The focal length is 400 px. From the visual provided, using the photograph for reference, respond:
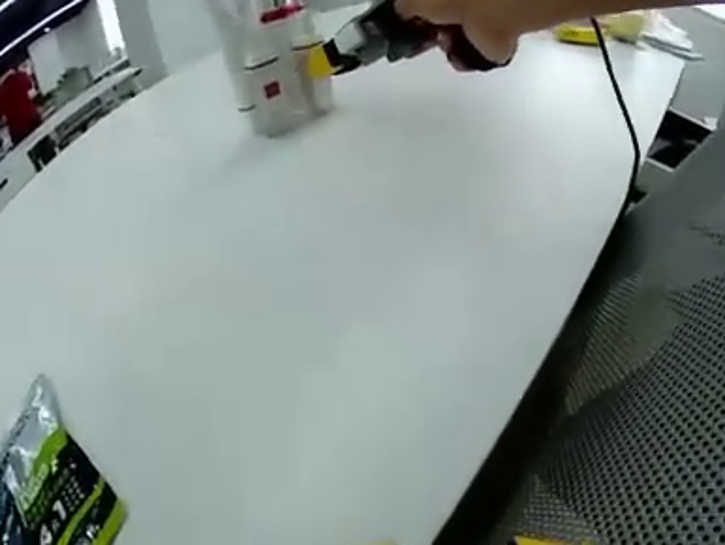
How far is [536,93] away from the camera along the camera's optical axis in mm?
401

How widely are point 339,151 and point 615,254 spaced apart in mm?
234

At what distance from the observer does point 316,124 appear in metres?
0.388

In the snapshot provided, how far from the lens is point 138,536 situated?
0.453 feet

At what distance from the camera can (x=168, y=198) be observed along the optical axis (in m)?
0.346

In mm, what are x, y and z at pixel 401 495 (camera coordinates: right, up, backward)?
(12, -86, -137)

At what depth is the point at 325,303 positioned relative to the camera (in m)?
0.214

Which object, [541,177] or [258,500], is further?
[541,177]

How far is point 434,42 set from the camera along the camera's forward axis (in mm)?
316

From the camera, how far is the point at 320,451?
0.512ft

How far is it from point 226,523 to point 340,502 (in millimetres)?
54

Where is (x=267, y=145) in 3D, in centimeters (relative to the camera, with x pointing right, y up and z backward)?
(-9.7, 12.7, -37.4)

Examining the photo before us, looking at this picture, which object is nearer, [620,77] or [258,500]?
[258,500]

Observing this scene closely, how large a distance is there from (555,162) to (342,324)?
8.50 inches

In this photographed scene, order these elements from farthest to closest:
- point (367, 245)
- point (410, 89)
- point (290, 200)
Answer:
point (410, 89) > point (290, 200) > point (367, 245)

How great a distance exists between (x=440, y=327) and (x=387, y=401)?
46 mm

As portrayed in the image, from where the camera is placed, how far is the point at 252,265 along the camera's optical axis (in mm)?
247

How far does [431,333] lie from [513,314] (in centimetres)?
4.3

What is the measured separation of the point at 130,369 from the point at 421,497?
7.32 inches

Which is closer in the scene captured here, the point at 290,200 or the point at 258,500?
the point at 258,500

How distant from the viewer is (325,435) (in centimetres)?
16.1

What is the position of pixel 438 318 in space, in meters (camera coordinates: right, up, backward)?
(0.038, -0.023, -0.194)

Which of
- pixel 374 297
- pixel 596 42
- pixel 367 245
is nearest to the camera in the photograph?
pixel 374 297
